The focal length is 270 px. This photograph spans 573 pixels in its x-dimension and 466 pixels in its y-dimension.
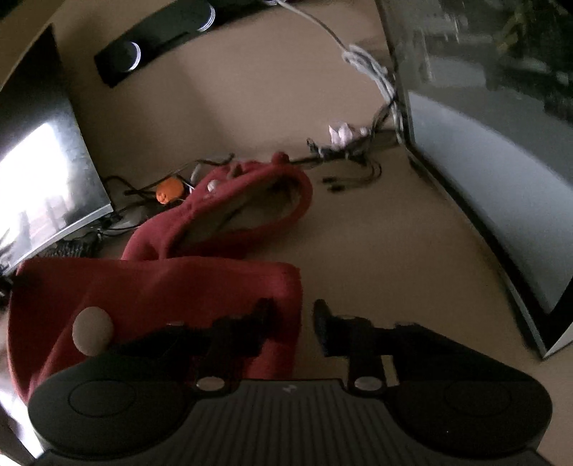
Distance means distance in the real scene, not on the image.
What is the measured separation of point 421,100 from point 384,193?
13.4 centimetres

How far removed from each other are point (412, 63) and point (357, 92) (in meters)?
0.12

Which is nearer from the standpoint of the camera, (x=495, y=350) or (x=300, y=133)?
(x=495, y=350)

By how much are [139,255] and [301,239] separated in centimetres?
17.9

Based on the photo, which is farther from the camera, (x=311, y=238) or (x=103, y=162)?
(x=103, y=162)

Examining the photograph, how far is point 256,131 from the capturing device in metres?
0.42

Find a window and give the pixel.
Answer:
[484,118]

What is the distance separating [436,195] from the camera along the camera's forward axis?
0.29 m

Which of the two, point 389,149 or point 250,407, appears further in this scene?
point 389,149

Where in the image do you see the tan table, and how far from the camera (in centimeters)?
[358, 251], 26.6 centimeters

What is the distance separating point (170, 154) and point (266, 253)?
0.29 m

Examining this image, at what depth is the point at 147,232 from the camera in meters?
0.25

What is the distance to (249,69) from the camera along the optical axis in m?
0.35

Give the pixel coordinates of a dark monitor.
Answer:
(47, 151)

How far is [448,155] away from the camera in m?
0.26

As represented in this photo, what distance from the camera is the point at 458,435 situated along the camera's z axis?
0.04m

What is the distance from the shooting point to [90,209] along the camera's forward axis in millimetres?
386

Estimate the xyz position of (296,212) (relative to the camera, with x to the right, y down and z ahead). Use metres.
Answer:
(0.003, -0.034, 0.275)

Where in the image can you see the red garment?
(201, 283)

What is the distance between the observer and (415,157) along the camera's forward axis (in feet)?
1.10

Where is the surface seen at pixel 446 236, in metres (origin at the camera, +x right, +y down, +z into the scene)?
(0.153, -0.009, 0.241)
